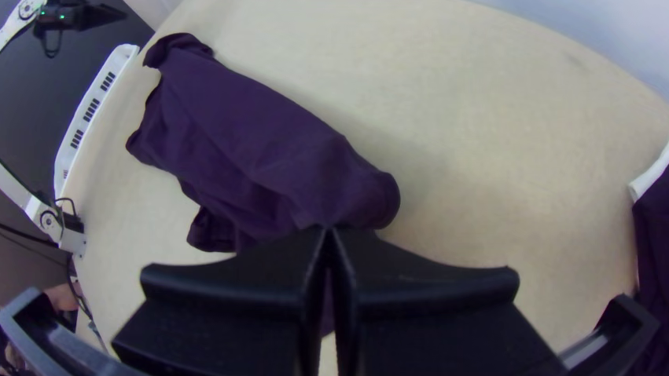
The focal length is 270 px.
Does the surface at x=182, y=162 fall at a range of less than 10 centimeters from the camera?
No.
Give me the range from the camera to the surface at x=509, y=49. Use cm.
22.2 centimeters.
What's the range from the camera to the surface at x=206, y=216? Use cm.
22.2 centimeters.
Given the surface at x=406, y=261 and the surface at x=113, y=184, return the one farther from the camera.
The surface at x=113, y=184.
